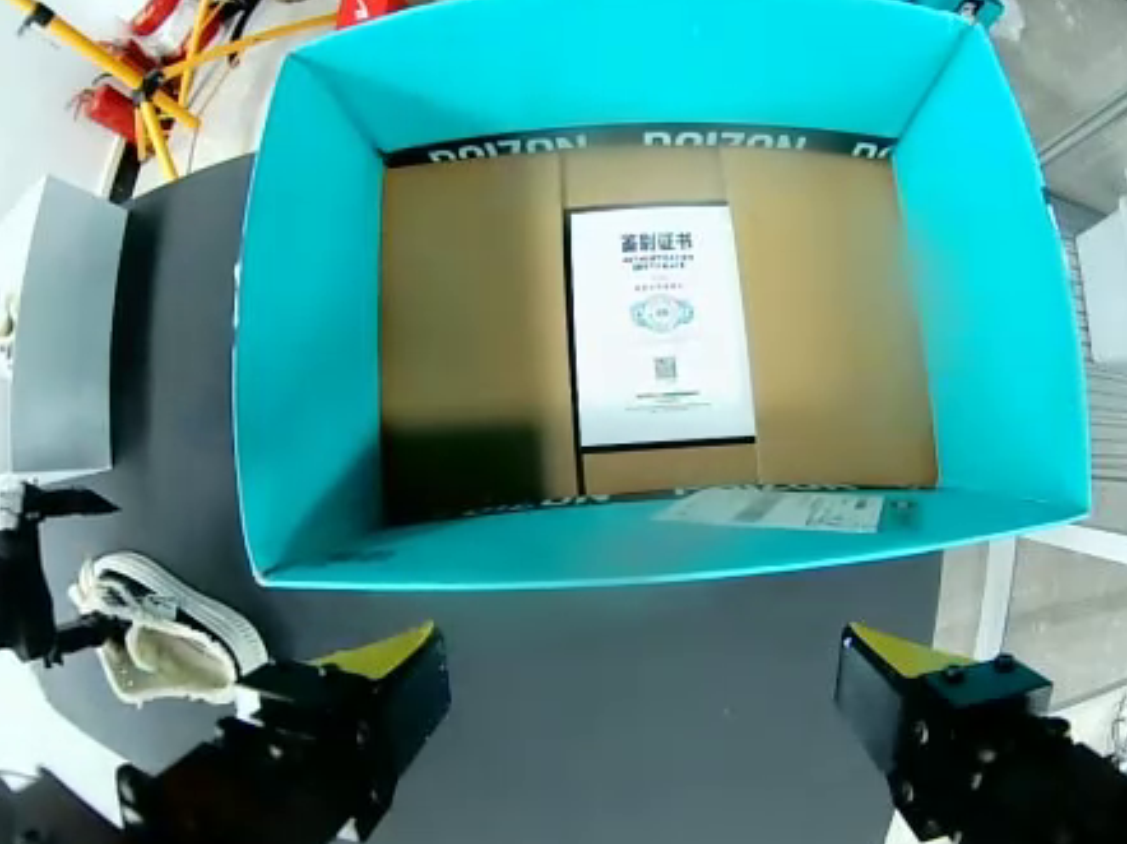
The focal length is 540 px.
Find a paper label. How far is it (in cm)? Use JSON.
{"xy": [661, 363], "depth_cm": 34.3}
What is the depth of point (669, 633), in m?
0.351
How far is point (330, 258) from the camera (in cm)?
26.8
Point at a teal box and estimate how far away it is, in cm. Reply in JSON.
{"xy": [391, 95], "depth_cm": 25.3}
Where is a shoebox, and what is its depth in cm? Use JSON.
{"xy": [638, 314], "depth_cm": 34.3}
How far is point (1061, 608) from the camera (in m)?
1.119
